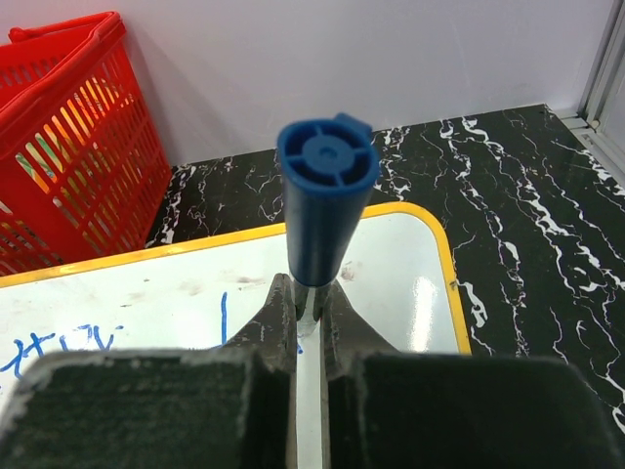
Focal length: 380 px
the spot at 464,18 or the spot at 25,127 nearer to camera spot at 25,127
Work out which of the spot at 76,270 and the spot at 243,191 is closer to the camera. spot at 76,270
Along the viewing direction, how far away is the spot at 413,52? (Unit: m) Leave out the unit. 0.534
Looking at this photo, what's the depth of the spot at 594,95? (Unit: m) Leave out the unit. 0.562
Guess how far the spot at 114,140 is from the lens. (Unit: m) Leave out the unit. 0.463
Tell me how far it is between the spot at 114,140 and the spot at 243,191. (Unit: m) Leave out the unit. 0.184
